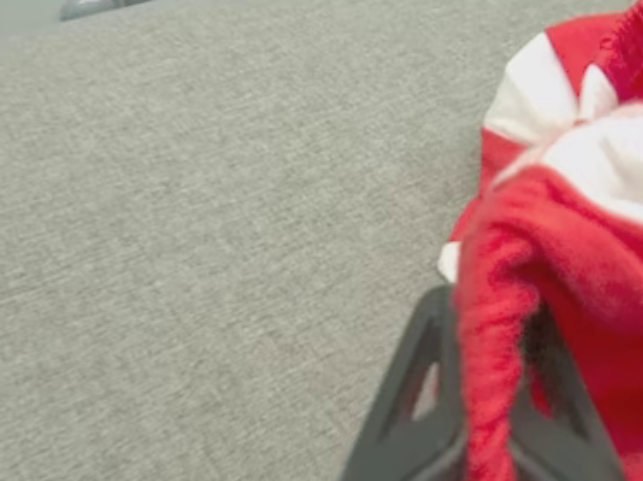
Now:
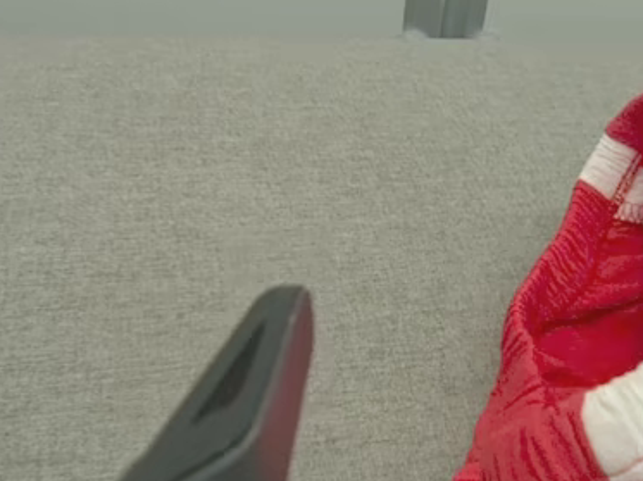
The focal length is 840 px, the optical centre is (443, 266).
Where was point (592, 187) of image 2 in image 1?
moved
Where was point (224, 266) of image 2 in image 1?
out of view
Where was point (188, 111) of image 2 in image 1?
out of view
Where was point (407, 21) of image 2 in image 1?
out of view
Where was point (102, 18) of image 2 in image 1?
out of view
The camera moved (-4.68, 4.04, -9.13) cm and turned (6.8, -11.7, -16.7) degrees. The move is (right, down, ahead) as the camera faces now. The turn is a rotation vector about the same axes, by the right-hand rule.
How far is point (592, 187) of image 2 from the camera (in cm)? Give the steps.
In image 1: it moved, so can't triangulate
Depth by eye: about 26.0 cm
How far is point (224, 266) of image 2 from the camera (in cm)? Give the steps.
In image 1: out of view, so can't triangulate
Depth by eye: about 27.2 cm
